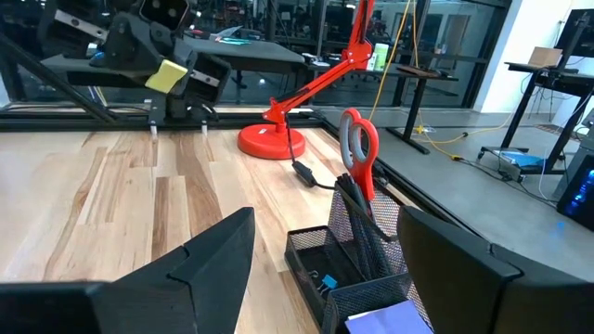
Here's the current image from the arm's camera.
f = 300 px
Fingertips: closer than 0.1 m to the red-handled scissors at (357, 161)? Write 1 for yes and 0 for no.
0
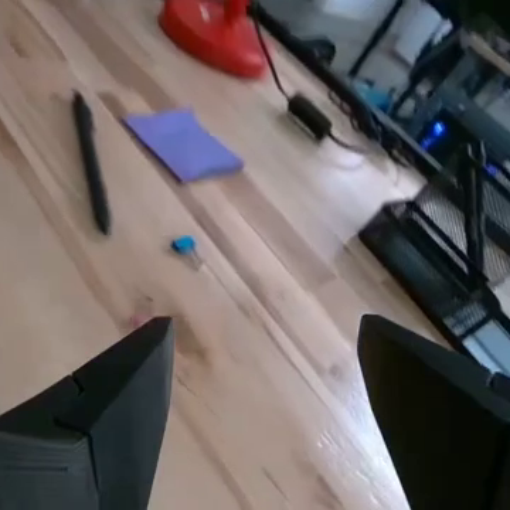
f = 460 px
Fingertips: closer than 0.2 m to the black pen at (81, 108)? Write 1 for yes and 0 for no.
0
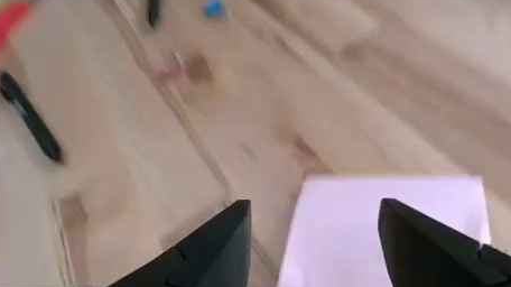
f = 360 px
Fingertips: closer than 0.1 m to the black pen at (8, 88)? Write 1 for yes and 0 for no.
0
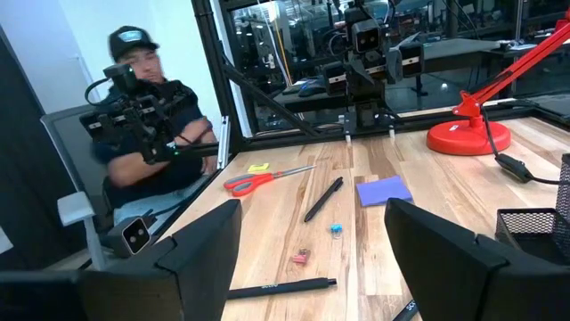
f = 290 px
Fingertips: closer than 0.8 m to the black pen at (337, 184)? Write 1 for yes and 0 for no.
1
